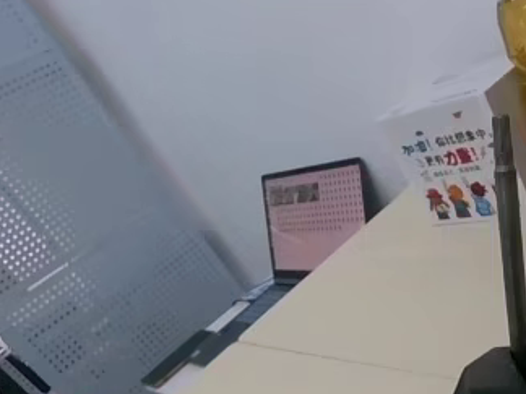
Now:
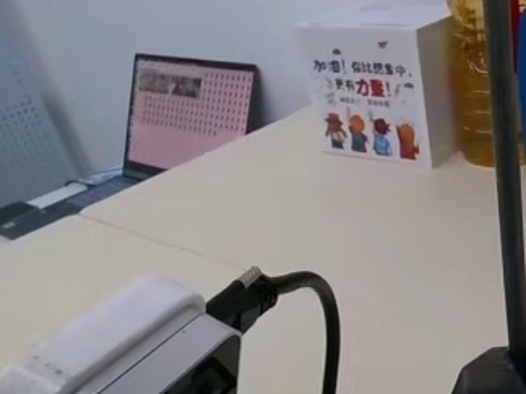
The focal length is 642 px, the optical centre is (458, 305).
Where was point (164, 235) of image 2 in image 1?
[308, 345]
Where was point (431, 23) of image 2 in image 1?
[496, 81]
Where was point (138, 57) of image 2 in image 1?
[264, 178]
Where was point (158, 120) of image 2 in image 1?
[291, 229]
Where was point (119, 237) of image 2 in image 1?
[272, 355]
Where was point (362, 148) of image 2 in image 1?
[467, 213]
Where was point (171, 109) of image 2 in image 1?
[299, 216]
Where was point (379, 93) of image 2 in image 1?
[467, 159]
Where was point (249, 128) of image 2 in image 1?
[367, 217]
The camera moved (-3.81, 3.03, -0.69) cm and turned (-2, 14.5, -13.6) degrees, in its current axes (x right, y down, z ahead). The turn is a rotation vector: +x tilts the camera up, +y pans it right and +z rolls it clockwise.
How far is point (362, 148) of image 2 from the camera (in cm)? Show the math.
Match in image 1: (467, 213)
Lens distortion: small
With the camera's turn undone = (467, 213) rotated by (2, -14.5, 13.6) degrees = (328, 173)
Parallax in x = 328 − 362 = -34 px
Pixels from centre = 328 − 458 = -130 px
Depth = (focal length × move right − pixels from centre × move ahead) / parallax = (642 × (-3.81) − (-130) × (-0.69)) / (-34) = (-2446.02 − 89.7) / (-34) = -2535.72 / (-34) = 74.6 cm
